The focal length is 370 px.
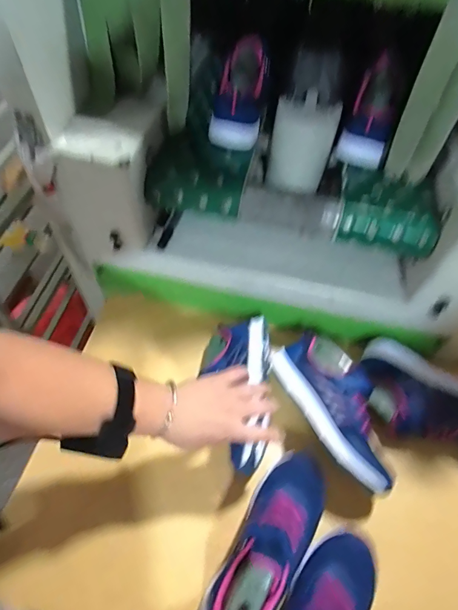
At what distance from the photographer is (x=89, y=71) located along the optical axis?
0.52 metres

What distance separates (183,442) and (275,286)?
290 millimetres

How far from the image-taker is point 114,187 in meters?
0.56

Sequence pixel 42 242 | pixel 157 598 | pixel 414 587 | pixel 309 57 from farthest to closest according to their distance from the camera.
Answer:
pixel 42 242 > pixel 309 57 > pixel 414 587 > pixel 157 598

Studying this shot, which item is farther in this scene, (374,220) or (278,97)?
(278,97)

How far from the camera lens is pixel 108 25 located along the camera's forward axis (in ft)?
1.59

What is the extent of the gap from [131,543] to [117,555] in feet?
0.07

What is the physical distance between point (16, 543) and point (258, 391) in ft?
1.23

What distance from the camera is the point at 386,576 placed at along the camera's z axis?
52.5 centimetres

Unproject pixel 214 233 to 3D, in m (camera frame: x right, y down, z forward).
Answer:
(-0.022, -0.113, 0.588)

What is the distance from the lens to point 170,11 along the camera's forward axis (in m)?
0.45

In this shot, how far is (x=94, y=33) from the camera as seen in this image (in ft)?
1.61

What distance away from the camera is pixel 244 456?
0.49 m

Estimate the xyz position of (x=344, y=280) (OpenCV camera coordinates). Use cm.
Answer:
(19.4, -4.1, 62.7)

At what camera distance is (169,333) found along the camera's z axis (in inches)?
26.81

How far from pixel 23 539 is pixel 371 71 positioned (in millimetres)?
821

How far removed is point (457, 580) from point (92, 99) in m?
0.85

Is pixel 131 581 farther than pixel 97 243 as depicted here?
No

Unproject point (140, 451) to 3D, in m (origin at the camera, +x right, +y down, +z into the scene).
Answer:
(-0.132, 0.217, 0.553)

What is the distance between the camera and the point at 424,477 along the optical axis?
57.1 cm

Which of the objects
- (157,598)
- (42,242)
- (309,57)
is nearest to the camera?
(157,598)

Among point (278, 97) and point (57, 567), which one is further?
point (278, 97)

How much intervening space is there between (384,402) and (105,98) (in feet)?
2.04
